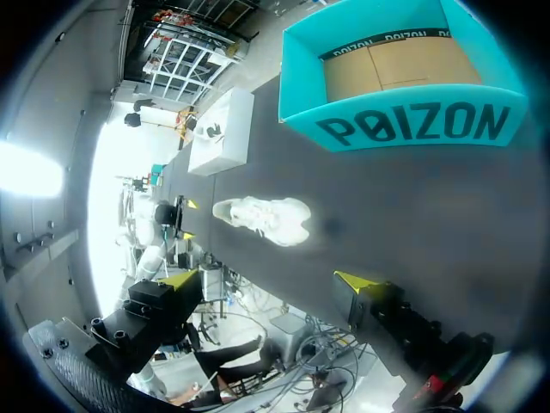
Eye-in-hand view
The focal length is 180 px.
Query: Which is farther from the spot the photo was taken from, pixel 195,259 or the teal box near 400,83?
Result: Pixel 195,259 sits farther back.
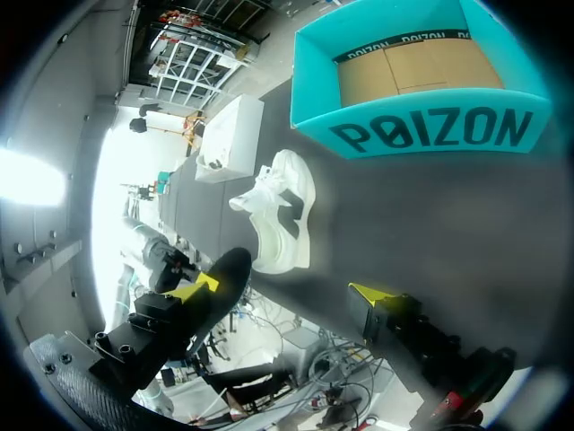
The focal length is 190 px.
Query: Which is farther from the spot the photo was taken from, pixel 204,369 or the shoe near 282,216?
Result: Pixel 204,369 sits farther back.
